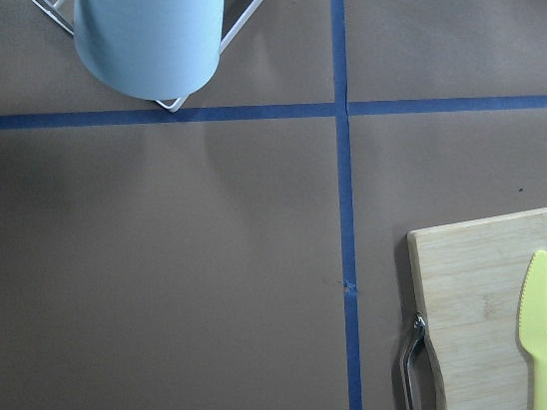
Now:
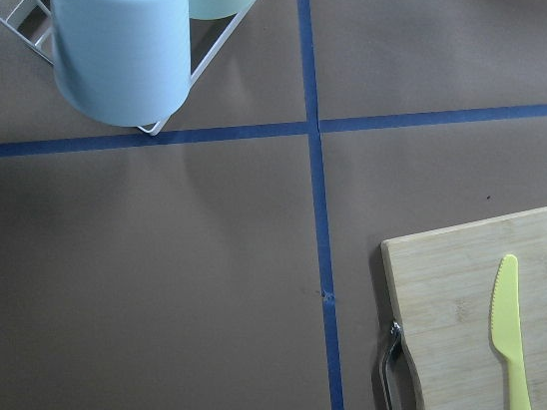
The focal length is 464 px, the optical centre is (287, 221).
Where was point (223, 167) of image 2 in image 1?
[245, 148]
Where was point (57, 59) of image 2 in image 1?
[79, 22]
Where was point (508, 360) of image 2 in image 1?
[534, 359]
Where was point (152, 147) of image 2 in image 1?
[171, 124]
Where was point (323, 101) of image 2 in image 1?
[353, 81]
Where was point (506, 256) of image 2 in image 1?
[538, 252]
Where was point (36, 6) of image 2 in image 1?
out of view
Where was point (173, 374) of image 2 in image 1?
[186, 363]
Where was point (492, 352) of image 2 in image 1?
[518, 351]
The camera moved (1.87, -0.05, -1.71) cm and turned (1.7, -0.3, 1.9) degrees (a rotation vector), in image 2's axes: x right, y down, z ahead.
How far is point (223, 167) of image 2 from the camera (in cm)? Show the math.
In image 1: (245, 148)
Lens distortion: small
Corrected for the turn = (245, 148) rotated by (-1.7, 0.3, -1.9) degrees = (245, 163)
Shift in x = 245 − 223 = 22 px
Pixels from centre = 245 − 287 = -42 px
Depth = (focal length × move right − pixels from centre × move ahead) / shift = (464 × 1.87 − (-42) × (-1.71)) / 22 = (867.68 − 71.82) / 22 = 795.86 / 22 = 36.2 cm
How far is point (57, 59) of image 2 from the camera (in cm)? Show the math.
In image 1: (79, 22)
Lens distortion: small
Corrected for the turn = (79, 22) rotated by (-1.7, 0.3, -1.9) degrees = (78, 45)
Shift in x = 78 − 57 = 21 px
Pixels from centre = 78 − 287 = -209 px
Depth = (focal length × move right − pixels from centre × move ahead) / shift = (464 × 1.87 − (-209) × (-1.71)) / 21 = (867.68 − 357.39) / 21 = 510.29 / 21 = 24.3 cm
